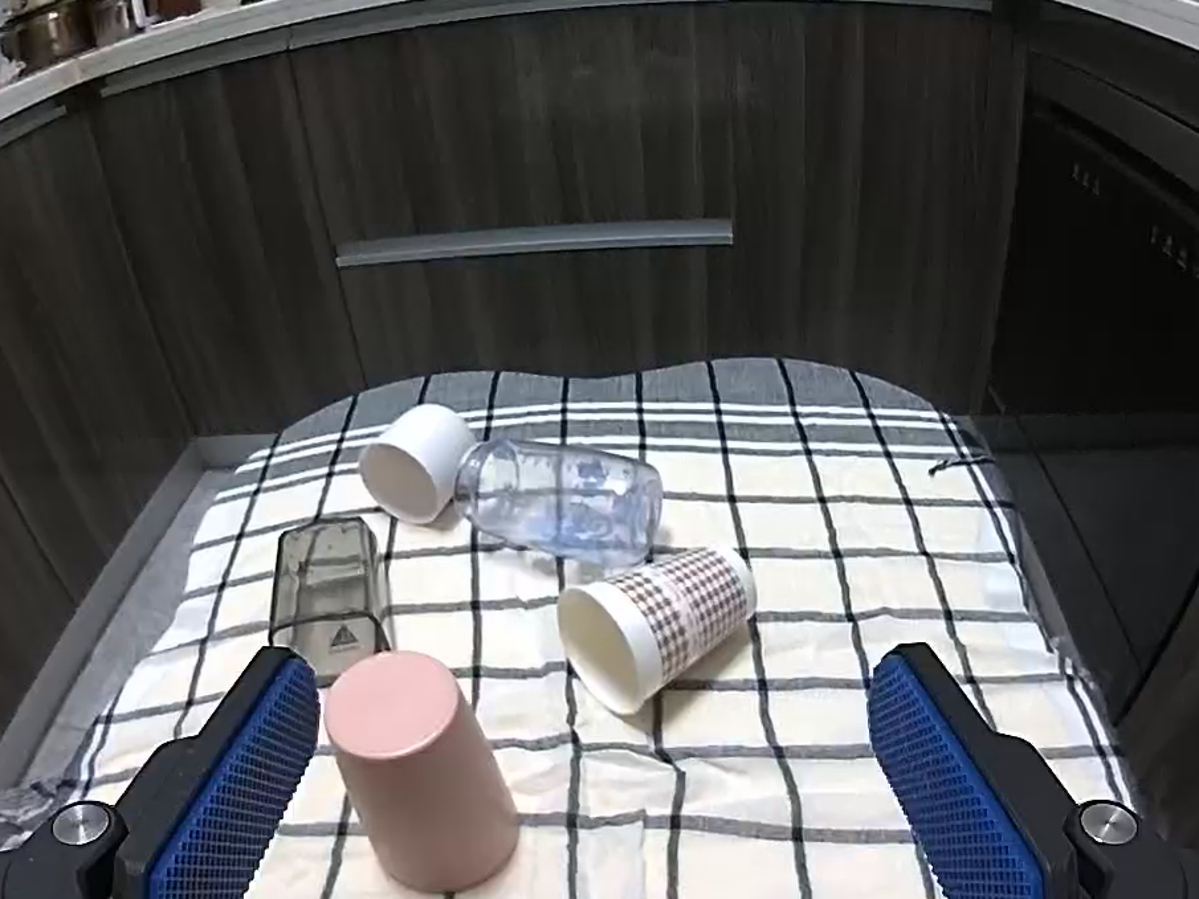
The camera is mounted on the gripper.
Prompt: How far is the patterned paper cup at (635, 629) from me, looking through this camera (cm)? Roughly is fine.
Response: Approximately 39 cm

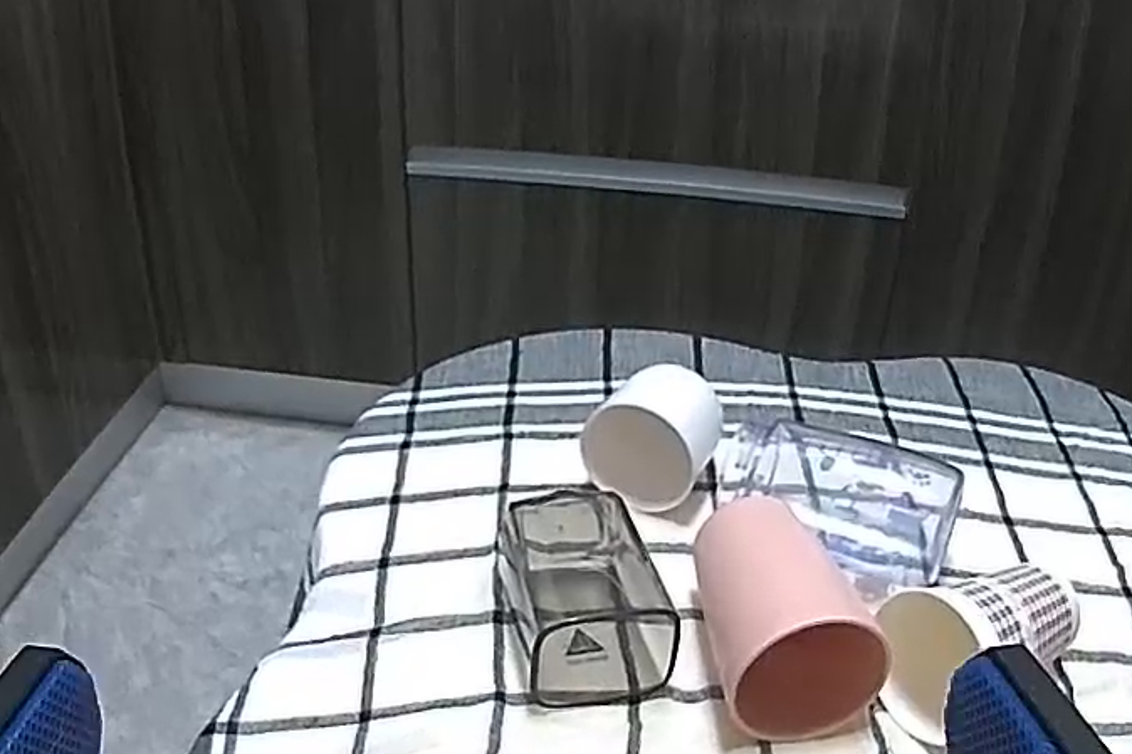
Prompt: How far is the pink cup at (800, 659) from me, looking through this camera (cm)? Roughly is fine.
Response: Approximately 44 cm

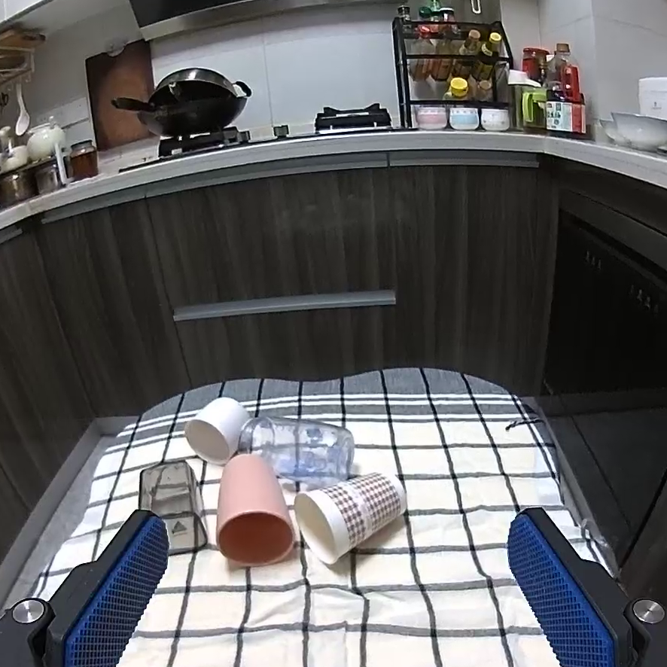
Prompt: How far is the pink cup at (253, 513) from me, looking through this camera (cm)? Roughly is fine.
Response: Approximately 40 cm

